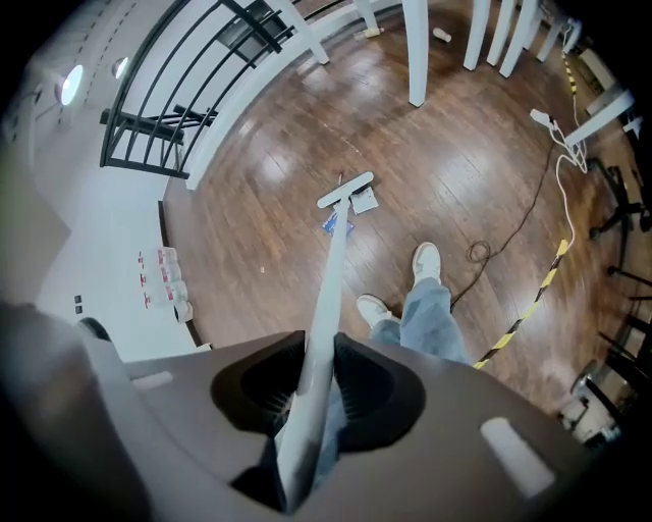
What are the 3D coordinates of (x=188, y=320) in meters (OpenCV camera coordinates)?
(-1.676, 0.798, 1.485)

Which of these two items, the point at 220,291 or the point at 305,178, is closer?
the point at 305,178

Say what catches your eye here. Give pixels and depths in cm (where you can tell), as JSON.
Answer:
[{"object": "pale scrap", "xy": [364, 201], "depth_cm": 61.4}, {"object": "blue wrapper", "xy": [330, 225], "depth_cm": 68.5}, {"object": "handle", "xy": [326, 296]}]

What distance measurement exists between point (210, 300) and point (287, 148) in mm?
1405

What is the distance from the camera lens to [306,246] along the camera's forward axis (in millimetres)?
744

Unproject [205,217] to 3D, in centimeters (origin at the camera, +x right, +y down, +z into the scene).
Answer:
(-104.5, -35.0, 115.4)

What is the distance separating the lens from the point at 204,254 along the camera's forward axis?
1.199 m

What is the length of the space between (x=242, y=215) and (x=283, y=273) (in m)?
0.489

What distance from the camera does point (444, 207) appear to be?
486mm

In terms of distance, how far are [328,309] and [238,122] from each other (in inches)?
61.73

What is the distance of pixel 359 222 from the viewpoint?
0.633 metres

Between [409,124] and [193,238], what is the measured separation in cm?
191.7

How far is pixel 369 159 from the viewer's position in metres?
0.585

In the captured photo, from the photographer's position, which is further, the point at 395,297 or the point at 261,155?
the point at 261,155

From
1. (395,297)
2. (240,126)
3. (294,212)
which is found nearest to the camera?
(395,297)

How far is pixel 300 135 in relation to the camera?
0.711m

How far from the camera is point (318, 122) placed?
26.05 inches

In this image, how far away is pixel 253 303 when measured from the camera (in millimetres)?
948
